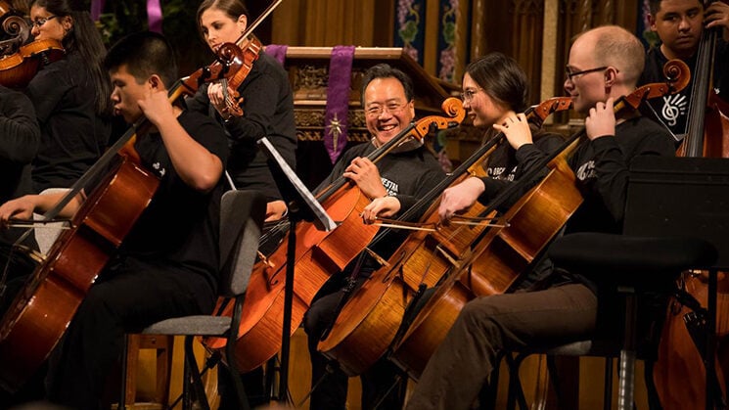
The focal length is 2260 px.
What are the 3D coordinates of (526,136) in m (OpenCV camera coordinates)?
(0.50, -0.21, 7.00)

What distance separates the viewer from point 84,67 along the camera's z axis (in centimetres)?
829

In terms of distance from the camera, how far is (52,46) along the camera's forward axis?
8.14 meters

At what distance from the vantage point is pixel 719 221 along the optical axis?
16.7 ft

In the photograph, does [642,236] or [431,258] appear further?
[431,258]

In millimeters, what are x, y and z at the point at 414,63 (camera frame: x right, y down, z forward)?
(224, -638, 10164)

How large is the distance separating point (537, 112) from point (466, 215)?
21.0 inches

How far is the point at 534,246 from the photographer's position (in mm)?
5934

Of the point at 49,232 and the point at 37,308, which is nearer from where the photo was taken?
the point at 37,308

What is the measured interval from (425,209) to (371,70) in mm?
1552

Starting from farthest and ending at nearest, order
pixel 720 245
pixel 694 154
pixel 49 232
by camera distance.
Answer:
pixel 49 232 → pixel 694 154 → pixel 720 245

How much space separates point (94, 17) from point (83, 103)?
3321 mm

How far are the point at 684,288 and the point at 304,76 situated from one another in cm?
452

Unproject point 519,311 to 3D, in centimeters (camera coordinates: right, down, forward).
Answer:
(38, 27, 562)

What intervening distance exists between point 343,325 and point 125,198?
139 cm

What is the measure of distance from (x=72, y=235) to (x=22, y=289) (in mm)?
534

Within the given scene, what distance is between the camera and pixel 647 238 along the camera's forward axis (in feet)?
16.5

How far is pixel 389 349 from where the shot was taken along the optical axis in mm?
6512

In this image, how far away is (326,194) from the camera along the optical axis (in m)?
7.38

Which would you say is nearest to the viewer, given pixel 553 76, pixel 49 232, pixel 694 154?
pixel 694 154

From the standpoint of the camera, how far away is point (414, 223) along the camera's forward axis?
6.34m

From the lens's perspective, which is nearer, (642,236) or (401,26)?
(642,236)

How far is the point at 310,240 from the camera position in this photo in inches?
282
